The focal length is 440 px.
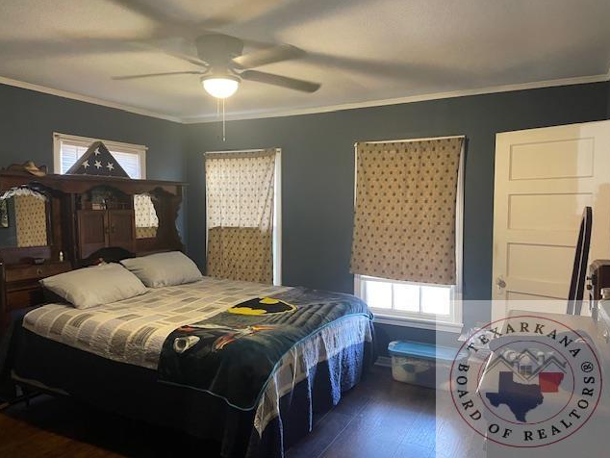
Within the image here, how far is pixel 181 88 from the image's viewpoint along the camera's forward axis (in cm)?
362

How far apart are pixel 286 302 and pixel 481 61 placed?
7.13 feet

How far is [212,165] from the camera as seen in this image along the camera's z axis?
4.91 meters

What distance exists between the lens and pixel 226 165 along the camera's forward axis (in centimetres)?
482

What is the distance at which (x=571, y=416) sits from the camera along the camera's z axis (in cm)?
110

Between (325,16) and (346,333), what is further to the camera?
(346,333)

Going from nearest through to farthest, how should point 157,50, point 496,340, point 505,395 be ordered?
point 505,395, point 496,340, point 157,50

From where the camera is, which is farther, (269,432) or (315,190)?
(315,190)

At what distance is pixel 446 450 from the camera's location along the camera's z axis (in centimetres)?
267

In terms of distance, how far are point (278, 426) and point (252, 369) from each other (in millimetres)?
337

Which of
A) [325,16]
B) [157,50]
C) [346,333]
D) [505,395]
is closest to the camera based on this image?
[505,395]

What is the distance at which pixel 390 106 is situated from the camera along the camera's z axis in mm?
4005

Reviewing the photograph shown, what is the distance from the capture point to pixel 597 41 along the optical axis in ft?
8.27

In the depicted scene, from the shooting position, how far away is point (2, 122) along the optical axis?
11.1 feet

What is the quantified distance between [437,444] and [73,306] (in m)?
2.60

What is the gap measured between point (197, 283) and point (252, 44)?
2295 mm

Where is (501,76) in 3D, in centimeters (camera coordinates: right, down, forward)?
(146, -113, 322)

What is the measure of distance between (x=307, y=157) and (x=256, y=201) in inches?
29.1

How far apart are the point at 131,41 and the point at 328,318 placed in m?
2.14

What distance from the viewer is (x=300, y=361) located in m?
2.60

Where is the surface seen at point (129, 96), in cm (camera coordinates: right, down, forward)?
(-158, -119, 393)

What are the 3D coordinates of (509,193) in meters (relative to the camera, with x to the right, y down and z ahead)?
(1.51, -0.26, 3.23)
